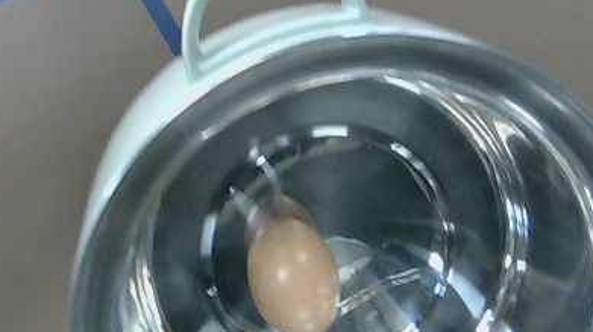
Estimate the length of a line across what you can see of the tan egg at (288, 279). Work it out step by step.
Physical span: about 4.2 cm
Endpoints: (250, 289), (335, 267)
Span in the image = sqrt((335 - 250)^2 + (289 - 267)^2) = 88 px
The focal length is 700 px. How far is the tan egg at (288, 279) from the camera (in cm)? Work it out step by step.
Depth = focal length * physical span / span in the image = 700 * 4.2 / 88 = 33.4 cm
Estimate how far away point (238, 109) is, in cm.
26.4
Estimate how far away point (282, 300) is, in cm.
32.6
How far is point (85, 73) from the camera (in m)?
0.38
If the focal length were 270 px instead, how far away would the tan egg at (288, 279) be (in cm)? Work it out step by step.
Depth = focal length * physical span / span in the image = 270 * 4.2 / 88 = 12.9 cm
